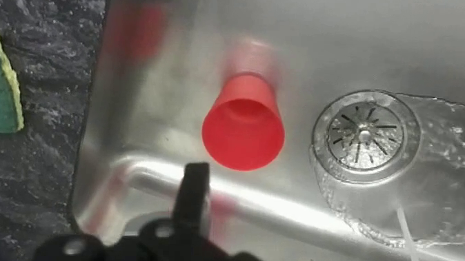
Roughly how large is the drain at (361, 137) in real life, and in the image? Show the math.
Real span ≈ 11.5 cm
Edge pixels: (318, 159), (412, 114)
Apparent span = sqrt((412 - 318)^2 + (159 - 114)^2) = 104 px
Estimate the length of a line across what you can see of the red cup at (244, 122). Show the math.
Real span ≈ 7.4 cm
Edge pixels: (213, 104), (282, 145)
Apparent span = sqrt((282 - 213)^2 + (145 - 104)^2) = 80 px
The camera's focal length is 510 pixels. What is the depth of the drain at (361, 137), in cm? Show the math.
Depth = focal length * real span / apparent span = 510 * 11.5 / 104 = 56.4 cm
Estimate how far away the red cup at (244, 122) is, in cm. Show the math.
Depth = focal length * real span / apparent span = 510 * 7.4 / 80 = 47.2 cm
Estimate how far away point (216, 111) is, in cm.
46.6
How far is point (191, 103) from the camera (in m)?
0.548
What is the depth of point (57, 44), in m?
0.377
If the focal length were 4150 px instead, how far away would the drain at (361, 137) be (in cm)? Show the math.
Depth = focal length * real span / apparent span = 4150 * 11.5 / 104 = 458.9 cm
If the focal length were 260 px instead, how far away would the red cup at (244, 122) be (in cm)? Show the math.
Depth = focal length * real span / apparent span = 260 * 7.4 / 80 = 24.1 cm
